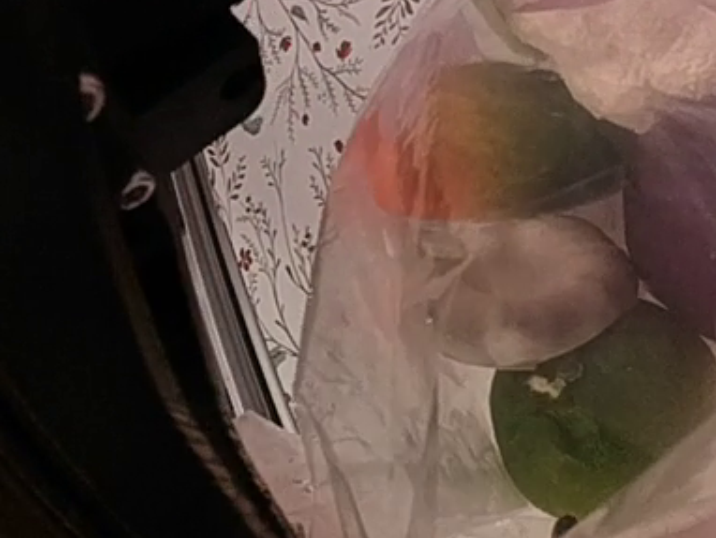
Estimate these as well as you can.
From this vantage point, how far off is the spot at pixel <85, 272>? Around 0.043 metres.
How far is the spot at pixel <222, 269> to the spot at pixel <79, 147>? ~0.401 metres
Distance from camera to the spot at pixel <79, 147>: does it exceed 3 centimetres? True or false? true
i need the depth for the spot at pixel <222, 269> 0.438 metres from the camera.
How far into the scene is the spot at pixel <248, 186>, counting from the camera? Estimated at 0.423 metres.
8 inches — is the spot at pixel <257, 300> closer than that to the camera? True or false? false
